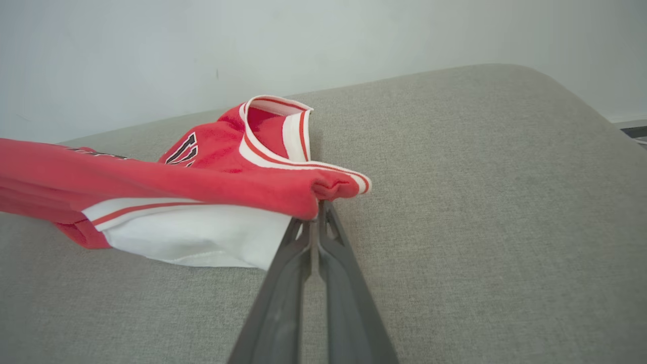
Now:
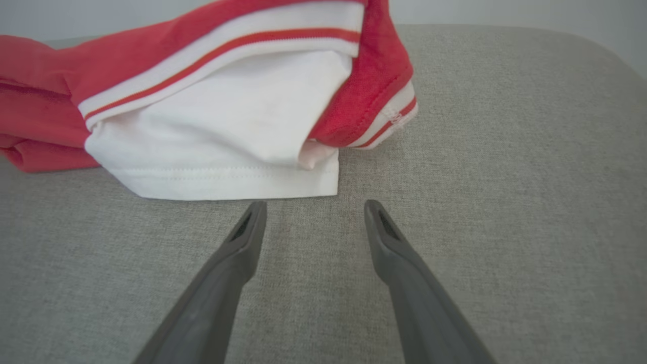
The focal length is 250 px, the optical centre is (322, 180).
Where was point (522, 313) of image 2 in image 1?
[445, 300]
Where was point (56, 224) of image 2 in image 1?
[114, 282]
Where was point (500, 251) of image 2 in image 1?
[427, 256]
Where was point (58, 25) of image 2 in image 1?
[87, 120]
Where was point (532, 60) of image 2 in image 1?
[461, 99]
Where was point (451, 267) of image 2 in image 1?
[391, 273]
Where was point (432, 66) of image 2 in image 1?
[380, 120]
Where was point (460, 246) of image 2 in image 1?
[398, 257]
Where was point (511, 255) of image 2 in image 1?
[436, 258]
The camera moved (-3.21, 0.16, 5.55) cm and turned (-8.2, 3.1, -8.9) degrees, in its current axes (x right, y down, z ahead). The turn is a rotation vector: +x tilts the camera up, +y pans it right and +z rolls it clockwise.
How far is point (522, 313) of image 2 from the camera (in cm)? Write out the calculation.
Same point in image 1: (445, 300)
Lens distortion: too large to triangulate
Depth by eye ~ 10.4 cm
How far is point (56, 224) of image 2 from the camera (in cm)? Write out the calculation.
Same point in image 1: (114, 282)
Lens distortion: too large to triangulate
Depth by eye ~ 13.5 cm
